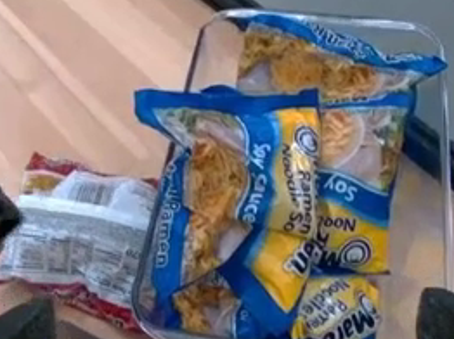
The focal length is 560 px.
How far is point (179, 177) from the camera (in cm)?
30.1
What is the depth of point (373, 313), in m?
0.325
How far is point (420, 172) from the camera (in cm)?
33.9
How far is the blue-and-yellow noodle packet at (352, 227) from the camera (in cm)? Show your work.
Real size ≈ 5.6 cm
Edges: (351, 273), (354, 179)
Size in pixels = √((354 − 351)² + (273 − 179)²) = 94 px
Depth = focal length × real size ÷ size in pixels = 560 × 5.6 ÷ 94 = 33.4 cm
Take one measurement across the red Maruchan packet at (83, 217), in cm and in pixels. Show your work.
Real size ≈ 9.7 cm
Edges: (63, 301), (95, 172)
Size in pixels = √((95 − 63)² + (301 − 172)²) = 133 px
